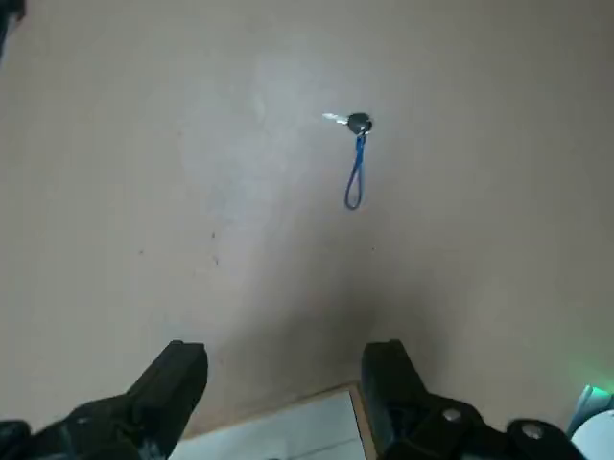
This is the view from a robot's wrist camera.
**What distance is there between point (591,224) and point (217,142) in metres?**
0.542

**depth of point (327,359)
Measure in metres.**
0.543

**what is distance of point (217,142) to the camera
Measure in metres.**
0.491

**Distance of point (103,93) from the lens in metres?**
0.476

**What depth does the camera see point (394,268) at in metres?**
0.528

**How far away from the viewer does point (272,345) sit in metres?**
0.537

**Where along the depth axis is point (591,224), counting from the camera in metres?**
0.531

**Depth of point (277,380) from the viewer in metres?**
0.545

